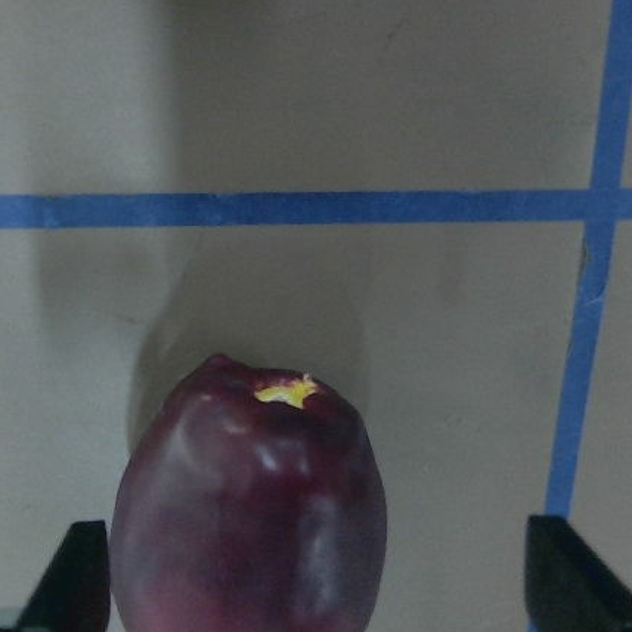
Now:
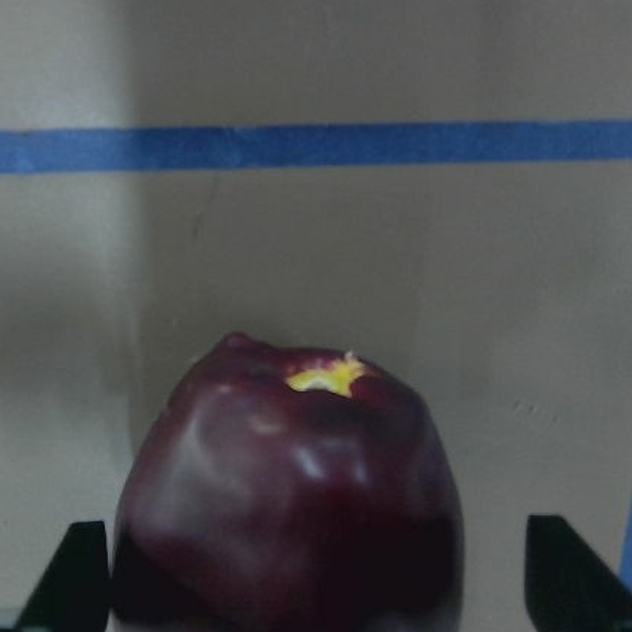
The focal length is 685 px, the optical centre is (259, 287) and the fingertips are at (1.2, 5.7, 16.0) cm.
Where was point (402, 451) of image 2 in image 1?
[339, 452]
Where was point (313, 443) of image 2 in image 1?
[271, 442]
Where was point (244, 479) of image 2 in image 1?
[217, 466]
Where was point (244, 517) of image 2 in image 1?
[215, 499]
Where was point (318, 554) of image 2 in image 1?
[271, 529]
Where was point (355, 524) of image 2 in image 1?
[299, 506]
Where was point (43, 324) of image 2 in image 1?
[63, 343]
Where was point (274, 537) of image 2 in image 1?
[237, 514]
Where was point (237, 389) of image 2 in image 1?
[215, 397]
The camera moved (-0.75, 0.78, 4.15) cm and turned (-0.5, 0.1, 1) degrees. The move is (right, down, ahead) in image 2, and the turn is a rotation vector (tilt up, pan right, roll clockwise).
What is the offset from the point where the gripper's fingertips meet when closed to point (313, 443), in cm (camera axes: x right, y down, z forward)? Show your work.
Match in image 1: (271, 442)
Lens distortion: small
Corrected for the turn = (271, 442) rotated by (0.5, -0.1, -1) degrees = (272, 436)
Shift in x = 272 − 313 = -41 px
Pixels from centre = 272 − 259 = 13 px
Depth = (focal length × move right − pixels from centre × move ahead) / shift = (685 × (-0.75) − 13 × 4.15) / (-41) = (-513.75 − 53.95) / (-41) = -567.7 / (-41) = 13.8 cm
Right of the camera = (x − centre x) × depth / focal length = (313 − 259) × 13.8 / 685 = 1.1 cm
Down from the camera = (y − centre y) × depth / focal length = (443 − 287) × 13.8 / 685 = 3.1 cm
From the fingertips = (right, down, depth) − fingertips = (1.1, 3.1, 13.8) − (1.2, 5.7, 16.0) = (-0.1, -2.6, -2.2) cm
Would the fingertips close on that exact spot? no
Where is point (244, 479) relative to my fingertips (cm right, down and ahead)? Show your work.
Match in image 1: (217, 466)
Lens distortion: small
Corrected for the turn = (217, 466) rotated by (0.5, -0.1, -1) degrees = (219, 460)
Shift in x = 219 − 244 = -25 px
Pixels from centre = 219 − 259 = -40 px
Depth = (focal length × move right − pixels from centre × move ahead) / shift = (685 × (-0.75) − (-40) × 4.15) / (-25) = (-513.75 − (-166)) / (-25) = -347.75 / (-25) = 13.9 cm
Right of the camera = (x − centre x) × depth / focal length = (244 − 259) × 13.9 / 685 = -0.3 cm
Down from the camera = (y − centre y) × depth / focal length = (479 − 287) × 13.9 / 685 = 3.9 cm
From the fingertips = (right, down, depth) − fingertips = (-0.3, 3.9, 13.9) − (1.2, 5.7, 16.0) = (-1.5, -1.8, -2.1) cm
Would the fingertips close on that exact spot? no
